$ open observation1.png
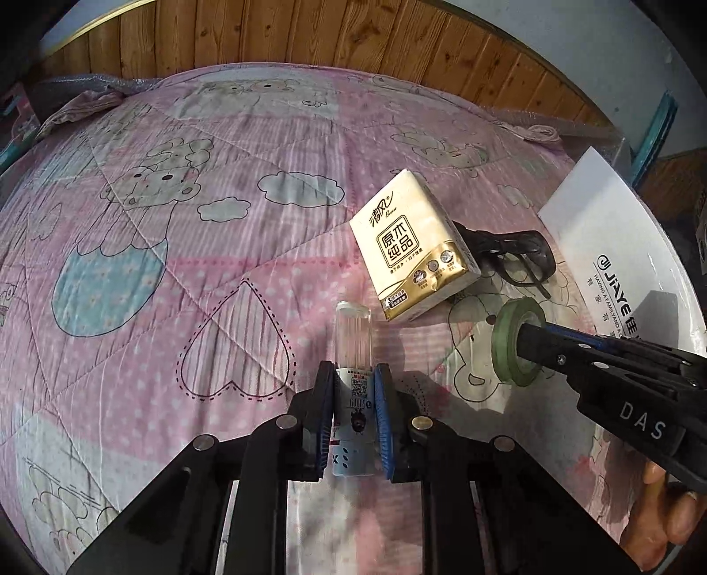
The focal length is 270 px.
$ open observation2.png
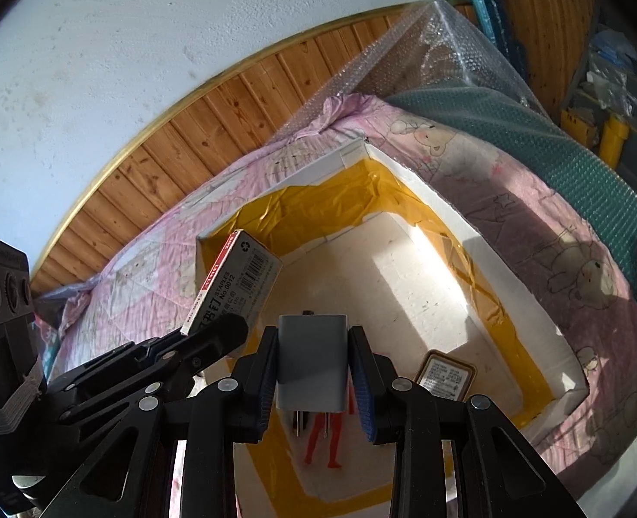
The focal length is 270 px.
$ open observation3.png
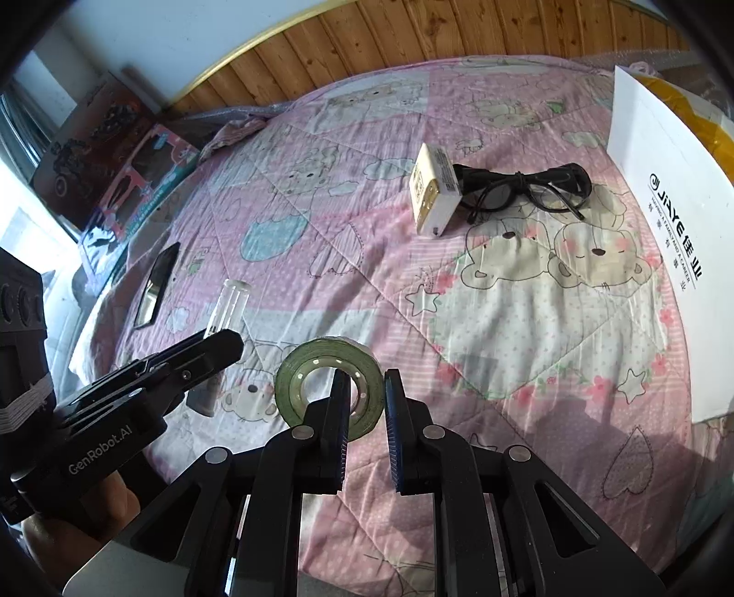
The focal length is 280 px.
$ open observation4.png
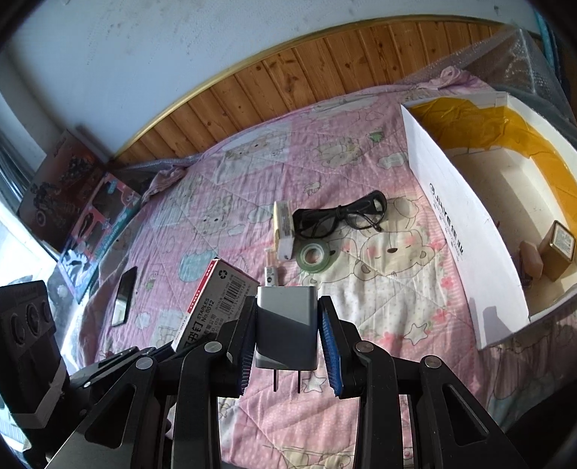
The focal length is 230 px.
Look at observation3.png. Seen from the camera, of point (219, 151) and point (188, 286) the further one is point (219, 151).
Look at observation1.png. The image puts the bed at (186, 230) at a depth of 156 mm.
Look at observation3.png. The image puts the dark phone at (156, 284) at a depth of 416 mm.
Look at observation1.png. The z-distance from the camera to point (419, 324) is 157 mm.
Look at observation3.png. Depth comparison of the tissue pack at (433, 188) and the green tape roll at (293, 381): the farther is the tissue pack.
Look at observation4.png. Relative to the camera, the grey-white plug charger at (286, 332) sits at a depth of 102 mm.
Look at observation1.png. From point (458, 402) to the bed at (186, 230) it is 203 mm.
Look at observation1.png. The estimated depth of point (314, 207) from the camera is 187 mm.
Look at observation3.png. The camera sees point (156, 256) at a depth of 490 mm.
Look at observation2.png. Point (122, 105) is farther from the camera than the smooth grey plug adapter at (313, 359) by 290 mm.
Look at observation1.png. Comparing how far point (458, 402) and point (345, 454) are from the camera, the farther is point (458, 402).
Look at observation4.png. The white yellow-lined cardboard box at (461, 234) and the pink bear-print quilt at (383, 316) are 126 mm apart.
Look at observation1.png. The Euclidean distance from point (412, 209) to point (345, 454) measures 123 mm.
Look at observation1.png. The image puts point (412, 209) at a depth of 137 mm.
